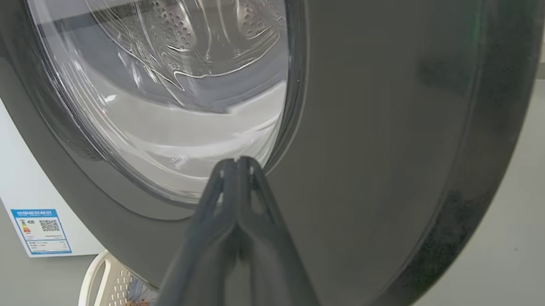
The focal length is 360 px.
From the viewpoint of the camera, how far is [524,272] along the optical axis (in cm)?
68.7

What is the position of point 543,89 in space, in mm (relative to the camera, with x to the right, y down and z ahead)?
(1000, -235, 1353)

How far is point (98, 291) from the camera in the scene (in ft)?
1.473

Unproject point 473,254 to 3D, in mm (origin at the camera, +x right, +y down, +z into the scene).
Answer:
(369, 186, 711)

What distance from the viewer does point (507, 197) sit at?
2.781 ft

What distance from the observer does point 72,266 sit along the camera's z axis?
23.75 inches

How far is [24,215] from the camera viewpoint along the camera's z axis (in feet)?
1.716

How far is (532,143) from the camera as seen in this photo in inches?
41.09

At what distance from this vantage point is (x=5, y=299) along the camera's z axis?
54.8cm

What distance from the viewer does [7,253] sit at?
60.7 cm

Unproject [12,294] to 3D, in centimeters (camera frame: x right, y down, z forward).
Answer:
(-40.4, 22.2, 55.4)

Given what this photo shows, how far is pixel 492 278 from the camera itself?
67.2 cm

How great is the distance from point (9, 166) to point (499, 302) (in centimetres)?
77.5
